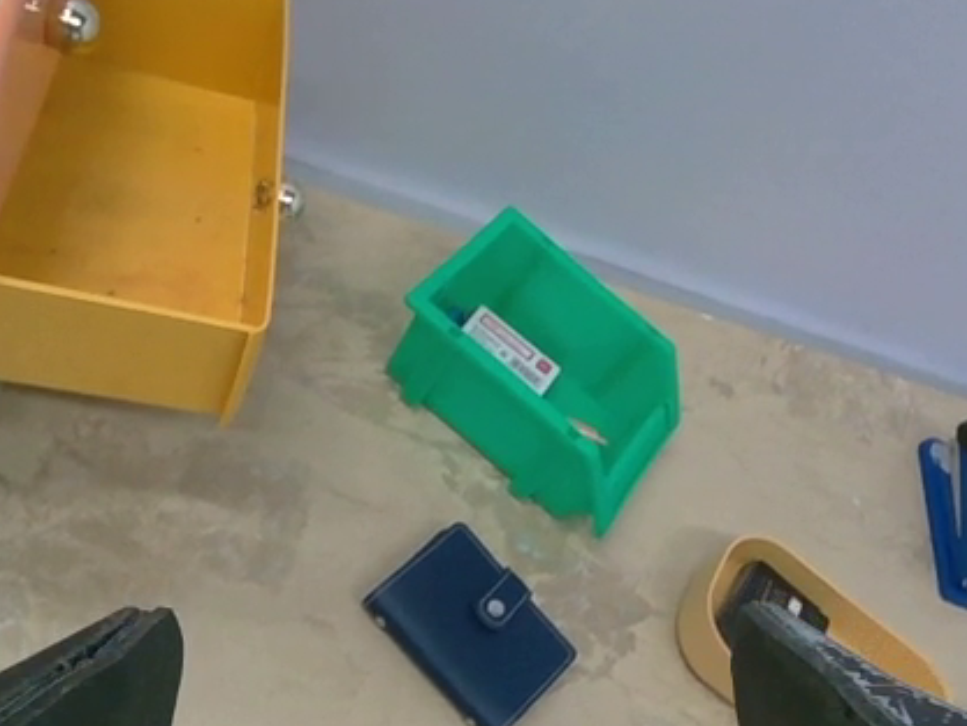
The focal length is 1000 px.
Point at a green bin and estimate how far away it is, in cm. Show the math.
Location: (573, 467)
Opposite edges: (429, 277), (647, 464)
Span in the image = √((647 - 429)² + (464 - 277)²) = 287 px
Real span ≈ 18.2 cm
Depth = focal length × real span / span in the image = 1000 × 18.2 / 287 = 63.4 cm
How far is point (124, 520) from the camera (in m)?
0.517
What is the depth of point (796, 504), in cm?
73.5
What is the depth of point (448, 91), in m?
0.662
